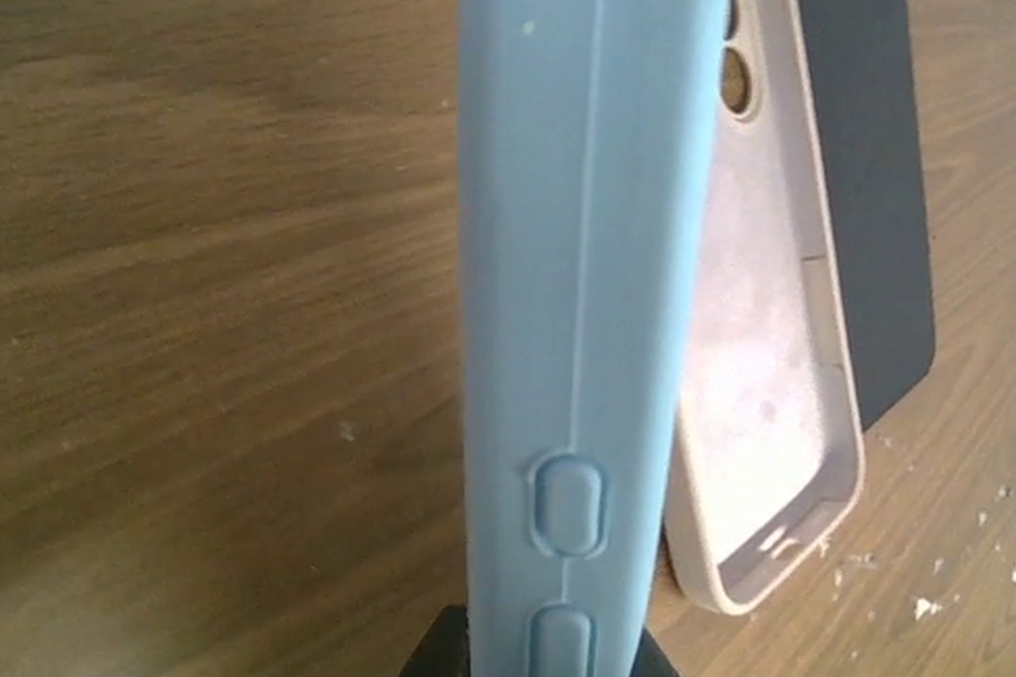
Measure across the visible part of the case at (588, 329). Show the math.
Real span ≈ 1.4 cm
Edge pixels: (465, 317), (685, 340)
Apparent span = √((685 − 465)² + (340 − 317)²) = 221 px
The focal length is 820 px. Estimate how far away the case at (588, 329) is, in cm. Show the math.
Depth = focal length × real span ÷ apparent span = 820 × 1.4 ÷ 221 = 5.2 cm
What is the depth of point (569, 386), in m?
0.05
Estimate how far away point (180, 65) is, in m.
0.11
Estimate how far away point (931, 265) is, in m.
0.29
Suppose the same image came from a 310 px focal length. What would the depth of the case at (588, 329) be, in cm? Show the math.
Depth = focal length × real span ÷ apparent span = 310 × 1.4 ÷ 221 = 2.0 cm
